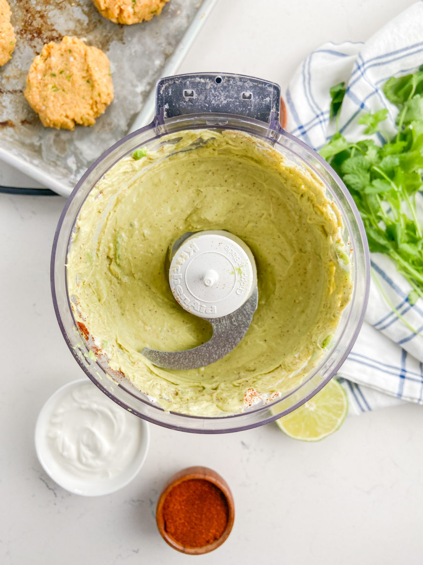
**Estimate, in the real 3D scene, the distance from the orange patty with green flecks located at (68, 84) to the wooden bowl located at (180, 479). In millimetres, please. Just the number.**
281

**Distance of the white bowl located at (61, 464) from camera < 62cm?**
Yes

